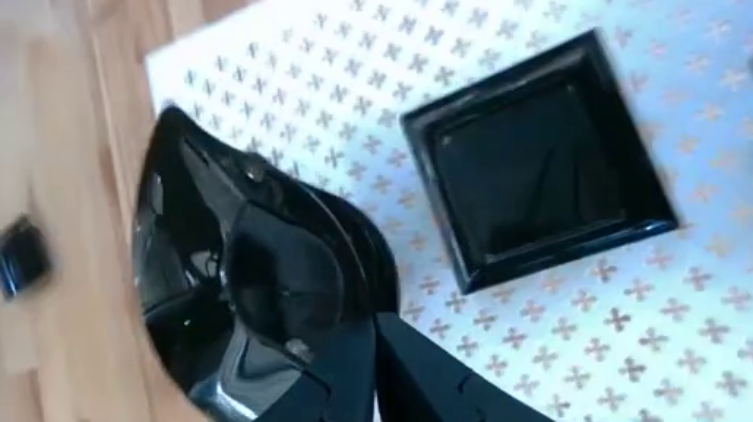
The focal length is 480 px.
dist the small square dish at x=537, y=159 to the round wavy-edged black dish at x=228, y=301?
107 millimeters
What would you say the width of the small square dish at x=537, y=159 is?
62 millimeters
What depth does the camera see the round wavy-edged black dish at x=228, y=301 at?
146 millimeters
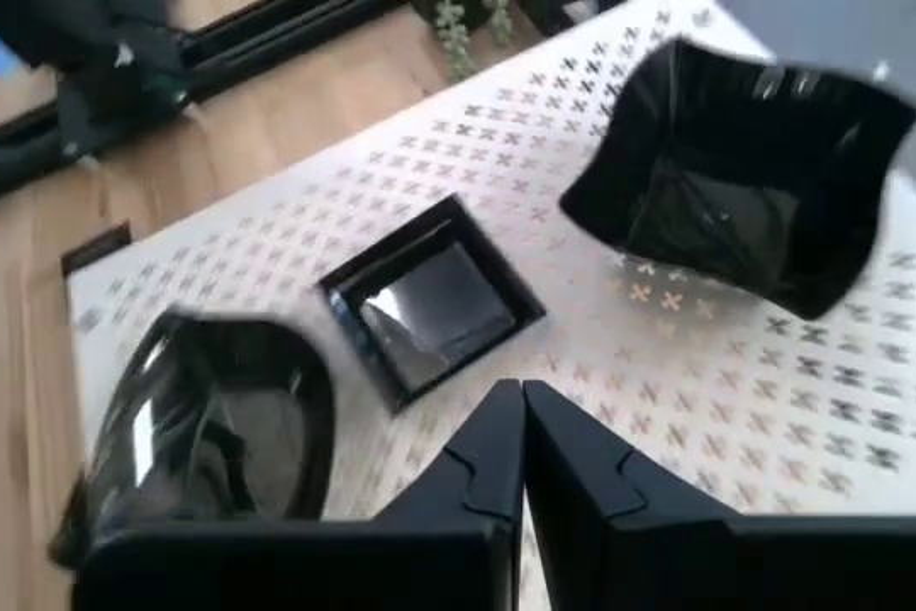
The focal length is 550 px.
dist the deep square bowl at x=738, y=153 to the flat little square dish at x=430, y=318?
126 millimeters
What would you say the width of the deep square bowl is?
85 millimeters
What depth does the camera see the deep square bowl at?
197 millimeters
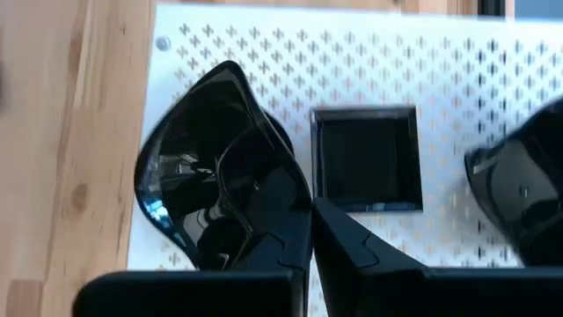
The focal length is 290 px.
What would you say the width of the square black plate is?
63 millimeters
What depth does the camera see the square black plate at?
175 millimeters
